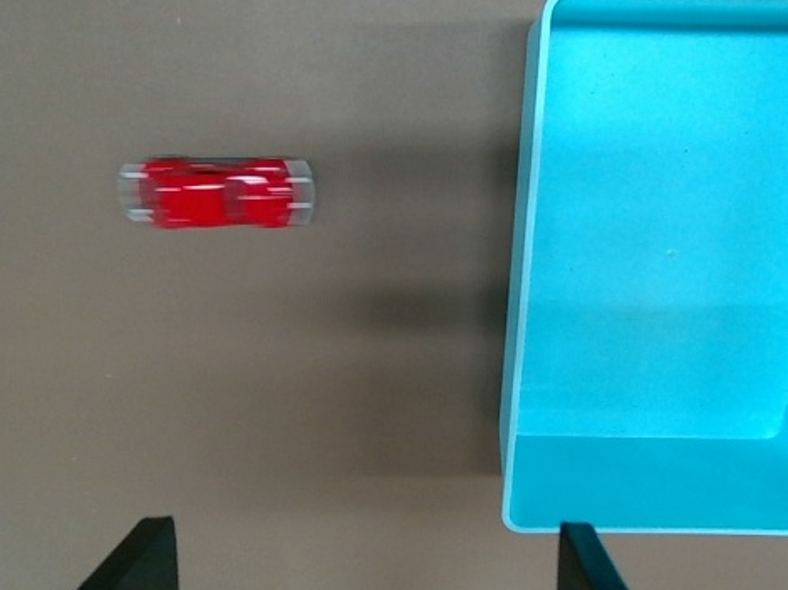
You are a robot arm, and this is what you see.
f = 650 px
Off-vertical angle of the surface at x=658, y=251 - 90°
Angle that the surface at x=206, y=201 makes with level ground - 10°
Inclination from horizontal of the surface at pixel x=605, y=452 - 87°
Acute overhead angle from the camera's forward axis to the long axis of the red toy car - 86°
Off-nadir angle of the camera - 20°
